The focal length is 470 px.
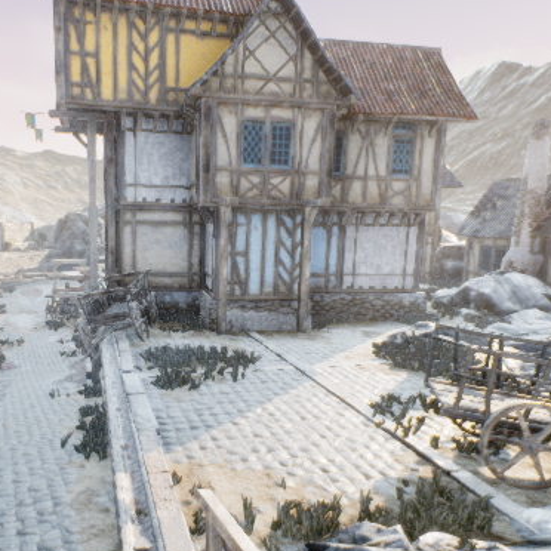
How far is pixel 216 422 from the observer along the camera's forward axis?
26.1ft

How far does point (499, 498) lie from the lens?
20.6 ft

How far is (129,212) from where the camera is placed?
51.2ft

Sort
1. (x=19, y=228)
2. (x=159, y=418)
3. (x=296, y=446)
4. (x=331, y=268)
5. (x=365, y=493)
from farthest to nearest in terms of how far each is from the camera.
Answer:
(x=19, y=228) > (x=331, y=268) > (x=159, y=418) > (x=296, y=446) > (x=365, y=493)

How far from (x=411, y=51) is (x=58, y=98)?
42.3ft

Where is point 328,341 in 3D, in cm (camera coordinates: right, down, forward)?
(147, 198, 1439)

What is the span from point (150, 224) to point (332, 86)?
7.17 metres

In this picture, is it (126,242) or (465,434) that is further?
(126,242)

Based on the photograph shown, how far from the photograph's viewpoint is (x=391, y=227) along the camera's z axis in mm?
18083

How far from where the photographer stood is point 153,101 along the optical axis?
590 inches

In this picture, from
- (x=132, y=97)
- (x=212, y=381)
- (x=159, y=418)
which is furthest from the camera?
(x=132, y=97)

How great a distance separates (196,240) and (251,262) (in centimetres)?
267

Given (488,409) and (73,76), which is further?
(73,76)

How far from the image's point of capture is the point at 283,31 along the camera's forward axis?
14.4 m

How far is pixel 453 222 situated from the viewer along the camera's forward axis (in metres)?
57.2

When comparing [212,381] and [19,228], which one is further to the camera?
[19,228]

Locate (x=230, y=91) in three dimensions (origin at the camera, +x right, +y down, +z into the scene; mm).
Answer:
(-1400, -5372, 14077)

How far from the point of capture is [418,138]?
17346mm

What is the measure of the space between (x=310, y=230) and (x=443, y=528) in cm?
1033

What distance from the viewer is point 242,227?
48.7ft

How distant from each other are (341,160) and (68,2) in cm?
977

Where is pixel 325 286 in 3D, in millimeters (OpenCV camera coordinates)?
(1675, 427, 17572)

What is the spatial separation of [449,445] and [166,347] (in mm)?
6966
